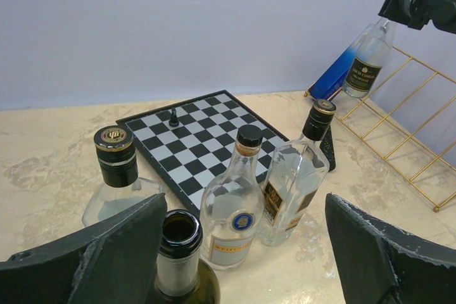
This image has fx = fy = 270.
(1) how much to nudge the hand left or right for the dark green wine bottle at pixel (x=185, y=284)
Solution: 4.4 centimeters to the left or so.
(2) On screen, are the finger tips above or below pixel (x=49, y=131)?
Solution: The finger tips appear below pixel (x=49, y=131) in the photo.
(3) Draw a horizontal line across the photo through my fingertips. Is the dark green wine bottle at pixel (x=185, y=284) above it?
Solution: No.
